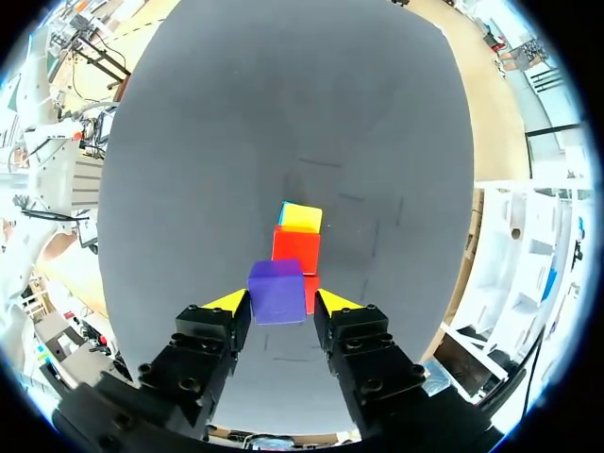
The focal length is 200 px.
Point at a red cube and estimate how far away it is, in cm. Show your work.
Pixel: (298, 244)
Opposite edges: (273, 247), (318, 253)
Size in the image = √((318 − 273)² + (253 − 247)²) = 45 px
True size ≈ 3.1 cm
Distance from the camera = focal length × true size / size in the image = 200 × 3.1 / 45 = 13.8 cm
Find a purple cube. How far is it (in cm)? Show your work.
Pixel: (276, 282)
Opposite edges: (250, 293), (304, 290)
Size in the image = √((304 − 250)² + (293 − 290)²) = 54 px
True size ≈ 2.7 cm
Distance from the camera = focal length × true size / size in the image = 200 × 2.7 / 54 = 10.0 cm
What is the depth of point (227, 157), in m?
0.235
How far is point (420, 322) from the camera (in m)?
0.271
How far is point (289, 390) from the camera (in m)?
0.277
